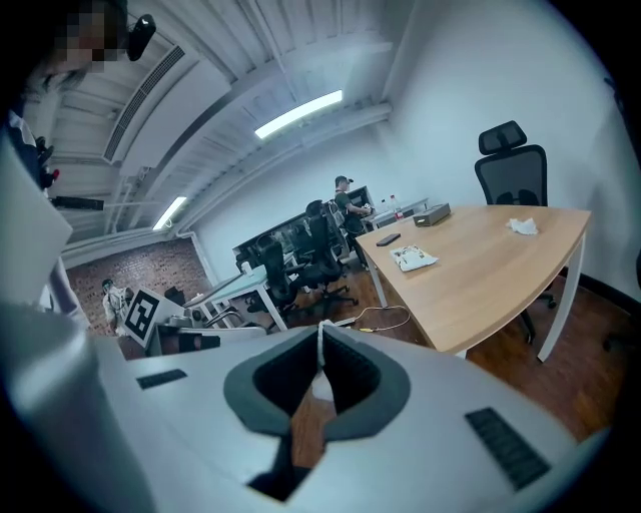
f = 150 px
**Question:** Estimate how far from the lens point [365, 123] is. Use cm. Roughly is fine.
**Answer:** Estimated at 222 centimetres.

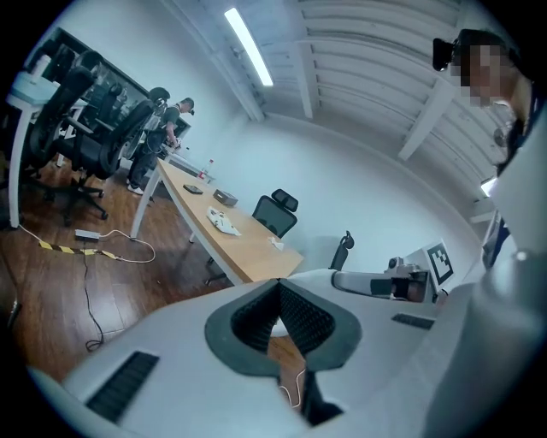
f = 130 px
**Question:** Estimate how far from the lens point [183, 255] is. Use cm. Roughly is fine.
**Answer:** Estimated at 119 centimetres.

